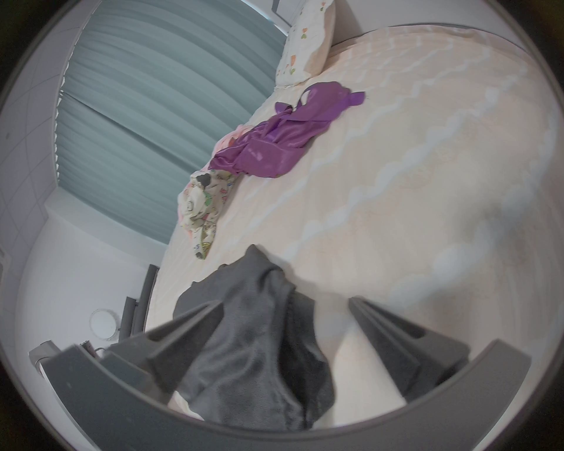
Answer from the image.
The photo places pixel (x=377, y=287) at a depth of 3.1 in.
From the viewpoint, pixel (x=152, y=244) is farther than pixel (x=367, y=301) by approximately 83.1 in.
When pixel (x=147, y=187) and pixel (x=259, y=92) are compared by distance to the camera, the closer is pixel (x=259, y=92).
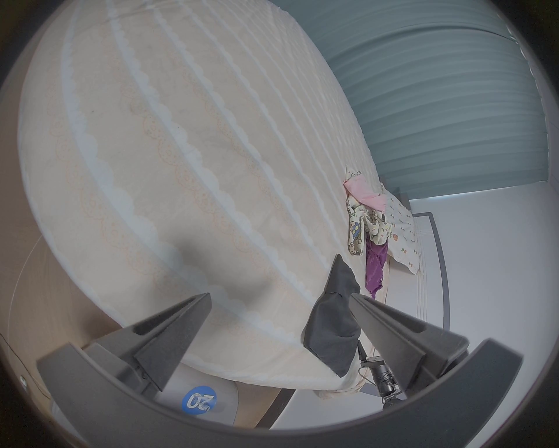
The photo places pixel (x=302, y=190) at a depth of 10.0 in.
From the viewpoint, pixel (x=394, y=159) is farther than pixel (x=221, y=275) by approximately 43.1 in.
When pixel (x=354, y=97) and pixel (x=295, y=176) are compared by distance to the camera, the closer is pixel (x=295, y=176).
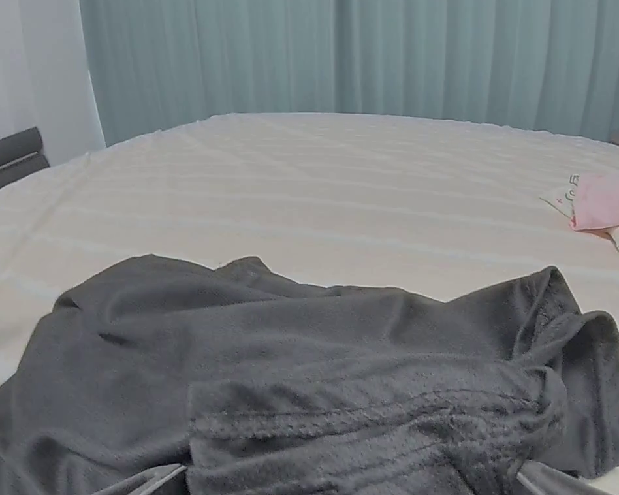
The photo places pixel (x=529, y=330) at a depth of 5.3 in.
From the viewpoint, pixel (x=399, y=55) is farther than pixel (x=519, y=219) by approximately 41.4 in.
When pixel (x=159, y=40) and pixel (x=437, y=206) are compared by distance to the camera, the closer is pixel (x=437, y=206).
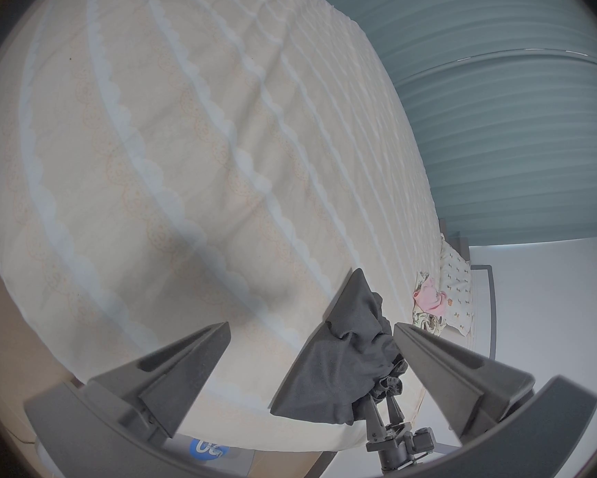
The photo places pixel (x=240, y=141) at a depth of 5.7 in.
From the viewpoint, pixel (x=370, y=92) is farther than pixel (x=297, y=178) by approximately 8.7 in.
When pixel (x=418, y=284) and pixel (x=288, y=81) are compared by distance to the camera, the closer is pixel (x=288, y=81).
